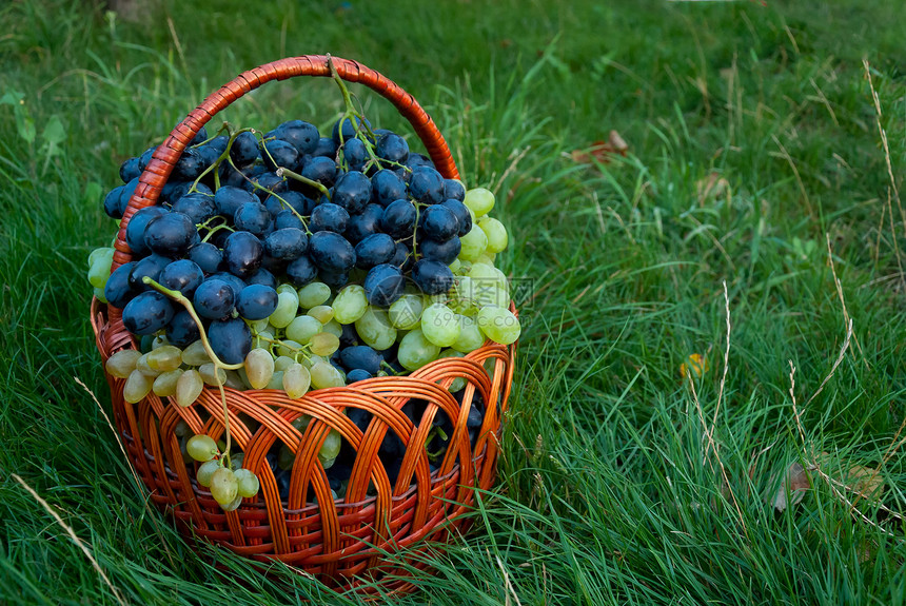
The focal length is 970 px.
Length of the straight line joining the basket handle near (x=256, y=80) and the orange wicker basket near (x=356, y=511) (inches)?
11.4 inches.

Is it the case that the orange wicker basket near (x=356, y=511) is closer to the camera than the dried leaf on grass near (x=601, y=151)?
Yes.

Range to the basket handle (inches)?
25.2 inches.

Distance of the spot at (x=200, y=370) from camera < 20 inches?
No.

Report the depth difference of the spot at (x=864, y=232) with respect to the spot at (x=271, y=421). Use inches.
18.1 inches.

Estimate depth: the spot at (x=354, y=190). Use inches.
25.6 inches.

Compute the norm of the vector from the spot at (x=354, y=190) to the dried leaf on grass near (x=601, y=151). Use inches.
24.5 inches.

